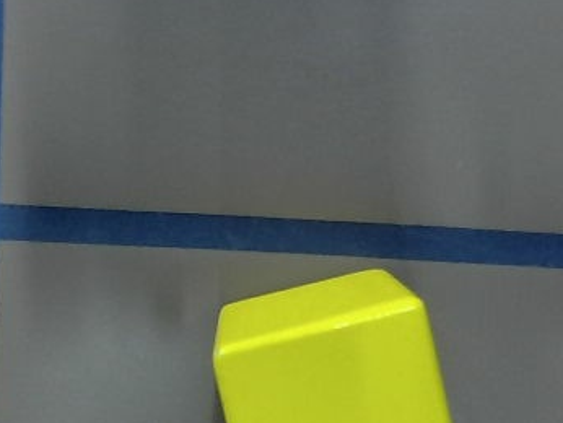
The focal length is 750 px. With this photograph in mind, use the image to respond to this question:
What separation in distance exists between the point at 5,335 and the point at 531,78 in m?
0.161

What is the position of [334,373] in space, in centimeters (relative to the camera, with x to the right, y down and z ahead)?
(1.1, 3.5, 16.0)

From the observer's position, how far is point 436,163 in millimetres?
208

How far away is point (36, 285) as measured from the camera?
207mm

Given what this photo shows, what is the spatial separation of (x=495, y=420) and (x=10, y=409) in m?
0.136

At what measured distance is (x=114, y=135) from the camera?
0.670 ft

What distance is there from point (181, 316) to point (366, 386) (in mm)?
67

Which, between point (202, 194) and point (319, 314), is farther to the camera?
point (202, 194)

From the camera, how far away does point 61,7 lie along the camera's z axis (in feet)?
0.660

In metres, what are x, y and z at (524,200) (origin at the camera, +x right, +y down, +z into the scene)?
(0.069, -0.003, 0.210)

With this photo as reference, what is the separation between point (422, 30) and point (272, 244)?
7.2cm

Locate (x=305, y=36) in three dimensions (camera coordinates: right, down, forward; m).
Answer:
(0.006, -0.048, 0.205)

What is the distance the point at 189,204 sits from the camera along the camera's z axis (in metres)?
0.206

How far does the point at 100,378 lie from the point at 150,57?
0.291 feet

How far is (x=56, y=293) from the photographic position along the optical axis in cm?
20.7

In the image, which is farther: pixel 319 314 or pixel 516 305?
pixel 516 305

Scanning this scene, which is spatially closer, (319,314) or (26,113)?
(319,314)

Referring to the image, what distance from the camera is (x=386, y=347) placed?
0.526 ft

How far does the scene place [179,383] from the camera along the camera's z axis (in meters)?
0.210

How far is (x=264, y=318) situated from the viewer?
177 mm

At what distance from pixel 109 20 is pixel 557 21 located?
0.401 feet
